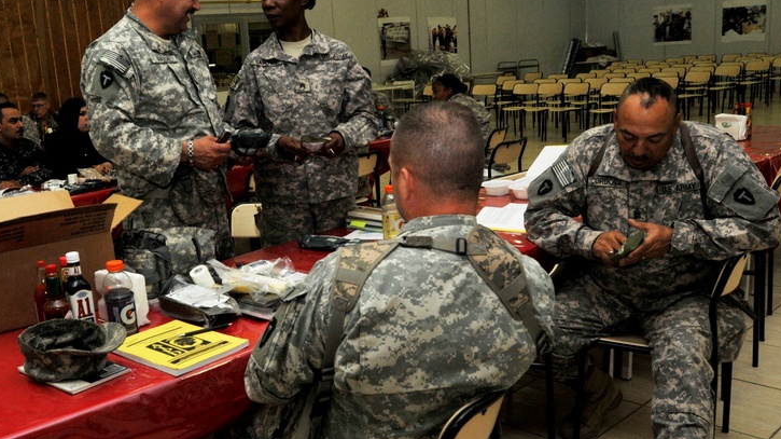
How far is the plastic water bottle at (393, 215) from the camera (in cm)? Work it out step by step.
Edge pixels: (389, 184), (393, 238)
Real size ≈ 19.7 cm
Size in the image = √((393 − 389)² + (238 − 184)²) = 54 px
Focal length ≈ 760 px
Depth = focal length × real size ÷ size in the image = 760 × 19.7 ÷ 54 = 277.3 cm
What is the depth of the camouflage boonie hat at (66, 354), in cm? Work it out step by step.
Edge pixels: (20, 351), (127, 335)
Real size ≈ 25.8 cm
Size in the image = √((127 − 20)² + (351 − 335)²) = 108 px
Depth = focal length × real size ÷ size in the image = 760 × 25.8 ÷ 108 = 181.6 cm
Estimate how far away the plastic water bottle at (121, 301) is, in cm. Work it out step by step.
Edge pixels: (112, 259), (128, 333)
Real size ≈ 20.7 cm
Size in the image = √((128 − 112)² + (333 − 259)²) = 76 px
Depth = focal length × real size ÷ size in the image = 760 × 20.7 ÷ 76 = 207.0 cm
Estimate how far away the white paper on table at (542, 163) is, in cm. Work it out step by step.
Edge pixels: (557, 145), (526, 185)
Real size ≈ 24.5 cm
Size in the image = √((557 − 526)² + (185 − 145)²) = 51 px
Depth = focal length × real size ÷ size in the image = 760 × 24.5 ÷ 51 = 365.1 cm
